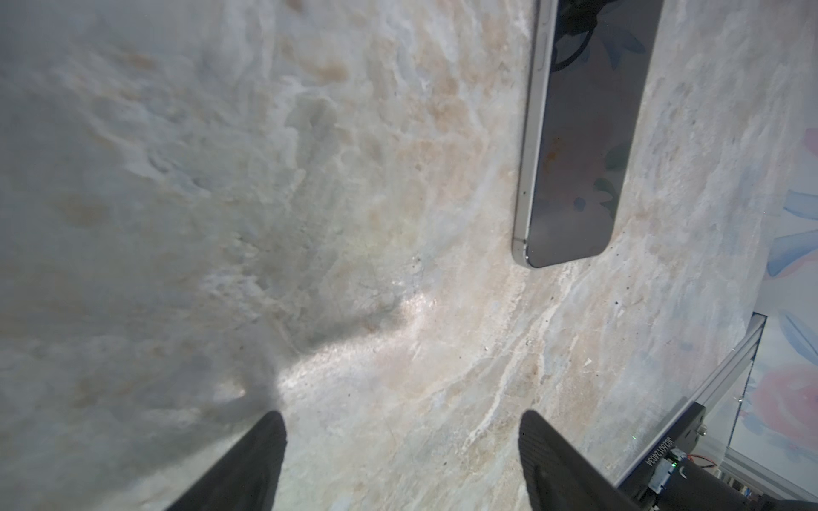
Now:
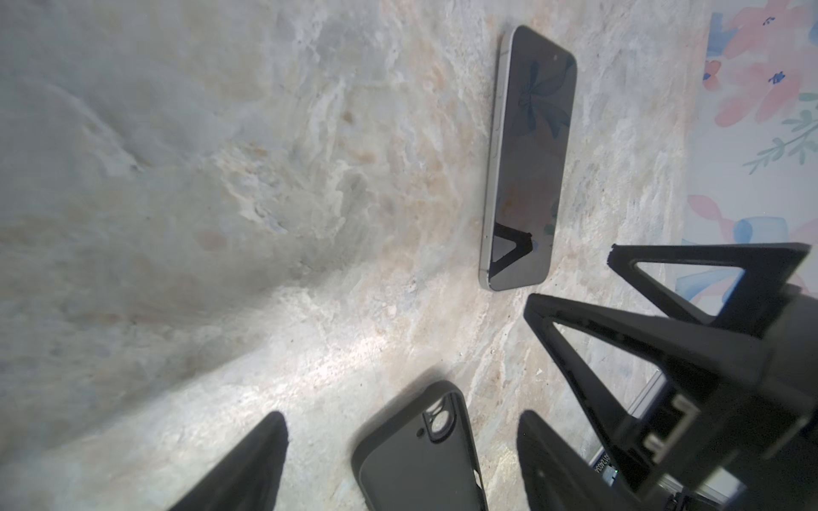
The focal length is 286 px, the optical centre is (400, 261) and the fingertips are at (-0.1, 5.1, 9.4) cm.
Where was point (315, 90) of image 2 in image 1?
out of view
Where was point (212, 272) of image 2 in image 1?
[93, 259]
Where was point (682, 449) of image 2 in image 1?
out of view
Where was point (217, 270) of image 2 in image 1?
[102, 256]
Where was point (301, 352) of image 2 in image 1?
[258, 361]
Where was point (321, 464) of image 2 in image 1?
[303, 489]
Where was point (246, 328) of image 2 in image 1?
[166, 335]
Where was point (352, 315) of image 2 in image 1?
[328, 309]
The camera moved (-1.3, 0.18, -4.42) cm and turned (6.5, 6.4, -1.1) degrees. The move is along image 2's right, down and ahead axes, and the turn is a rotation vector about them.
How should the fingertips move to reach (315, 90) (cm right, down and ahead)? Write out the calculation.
In image 1: out of view, so can't triangulate
Depth by eye ≈ 11.5 cm
Right of the camera ≈ -3.4 cm
Down from the camera ≈ -6.5 cm
Offset = (right, down, depth) − fingertips = (-3.4, -6.5, 11.5) − (-0.1, 5.1, 9.4) = (-3.3, -11.6, 2.1) cm
Between the fingers? no
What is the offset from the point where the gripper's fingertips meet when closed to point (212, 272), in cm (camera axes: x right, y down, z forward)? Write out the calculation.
In image 1: (93, 259)
Lens distortion: small
Without the rotation = (93, 259) rotated by (-6.5, -6.4, 1.1) degrees = (12, 287)
Parallax in x = 12 − 212 = -200 px
Pixels from centre = 12 − 400 = -388 px
Depth = (focal length × move right − pixels from centre × move ahead) ÷ parallax = (286 × (-1.3) − (-388) × (-4.42)) ÷ (-200) = (-371.8 − 1714.96) ÷ (-200) = -2086.76 ÷ (-200) = 10.4 cm
Right of the camera = (x − centre x) × depth ÷ focal length = (212 − 400) × 10.4 ÷ 286 = -6.8 cm
Down from the camera = (y − centre y) × depth ÷ focal length = (272 − 261) × 10.4 ÷ 286 = 0.4 cm
Offset = (right, down, depth) − fingertips = (-6.8, 0.4, 10.4) − (-0.1, 5.1, 9.4) = (-6.7, -4.7, 1.0) cm
Between the fingers? no
